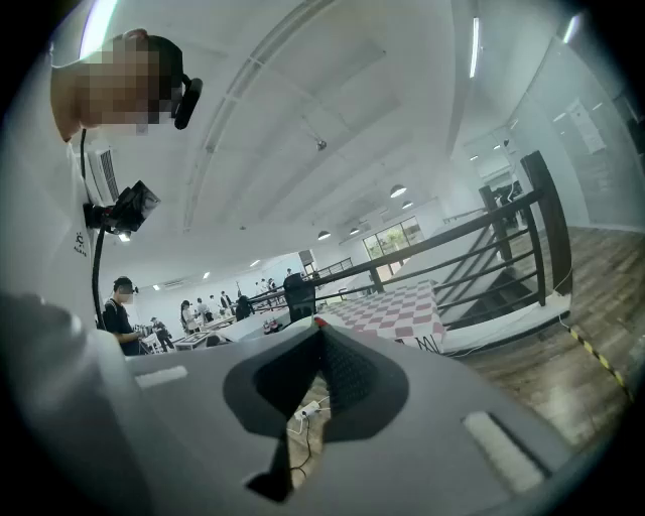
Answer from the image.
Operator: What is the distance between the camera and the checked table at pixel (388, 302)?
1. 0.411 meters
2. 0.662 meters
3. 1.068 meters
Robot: 3
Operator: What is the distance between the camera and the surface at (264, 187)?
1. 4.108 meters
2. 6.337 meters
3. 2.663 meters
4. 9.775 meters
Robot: 1
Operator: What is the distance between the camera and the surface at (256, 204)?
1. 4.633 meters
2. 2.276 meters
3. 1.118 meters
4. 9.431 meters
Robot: 1
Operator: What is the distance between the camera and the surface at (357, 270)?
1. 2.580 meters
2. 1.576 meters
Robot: 2
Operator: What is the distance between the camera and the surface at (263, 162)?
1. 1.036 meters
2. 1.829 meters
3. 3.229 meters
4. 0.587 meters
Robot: 3
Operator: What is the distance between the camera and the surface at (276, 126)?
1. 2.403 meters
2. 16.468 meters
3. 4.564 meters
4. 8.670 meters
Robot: 1
